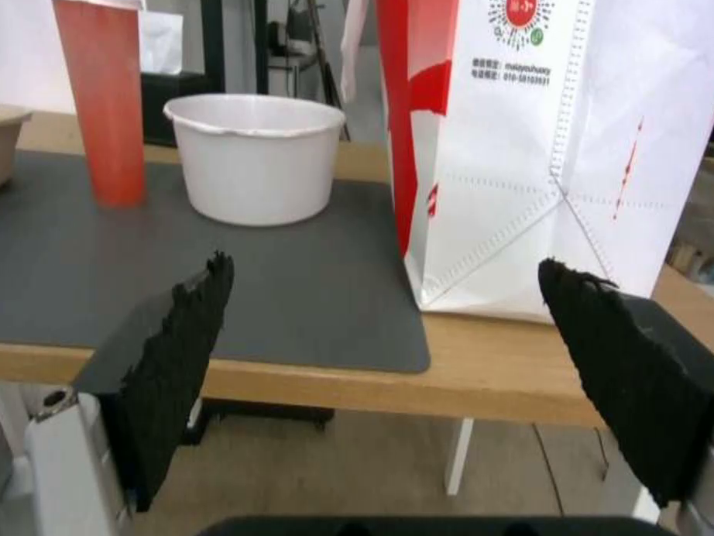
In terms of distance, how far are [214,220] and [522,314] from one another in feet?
1.178

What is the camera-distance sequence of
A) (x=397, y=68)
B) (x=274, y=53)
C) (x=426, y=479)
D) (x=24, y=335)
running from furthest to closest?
(x=274, y=53), (x=426, y=479), (x=397, y=68), (x=24, y=335)

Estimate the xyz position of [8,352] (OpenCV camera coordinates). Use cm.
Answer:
(-25.2, 4.6, 27.1)

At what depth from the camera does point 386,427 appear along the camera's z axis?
1.372m

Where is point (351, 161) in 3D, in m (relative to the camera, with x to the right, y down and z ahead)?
(-0.010, -0.157, 0.742)

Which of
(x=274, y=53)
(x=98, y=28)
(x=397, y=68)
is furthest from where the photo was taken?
(x=274, y=53)

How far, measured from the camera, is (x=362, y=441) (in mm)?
1315

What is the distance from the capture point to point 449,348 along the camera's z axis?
32.3 cm

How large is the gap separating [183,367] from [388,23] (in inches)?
13.13

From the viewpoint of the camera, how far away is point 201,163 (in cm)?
43.2

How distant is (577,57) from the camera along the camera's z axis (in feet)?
0.917

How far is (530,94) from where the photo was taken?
0.947ft

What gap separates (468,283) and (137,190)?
0.409 metres

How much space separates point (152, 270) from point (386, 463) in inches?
41.90

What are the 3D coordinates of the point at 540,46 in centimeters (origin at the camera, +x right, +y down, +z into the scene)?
(13.9, -12.5, 28.1)

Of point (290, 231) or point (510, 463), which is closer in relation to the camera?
point (290, 231)

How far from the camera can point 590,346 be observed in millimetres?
100

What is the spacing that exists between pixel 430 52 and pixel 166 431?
29.1 centimetres

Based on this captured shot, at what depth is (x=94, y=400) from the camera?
0.069 metres

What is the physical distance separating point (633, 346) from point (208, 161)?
1.386 feet

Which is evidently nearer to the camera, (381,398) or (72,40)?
(381,398)

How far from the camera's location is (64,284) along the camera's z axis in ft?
1.085

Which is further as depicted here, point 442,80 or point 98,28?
point 98,28
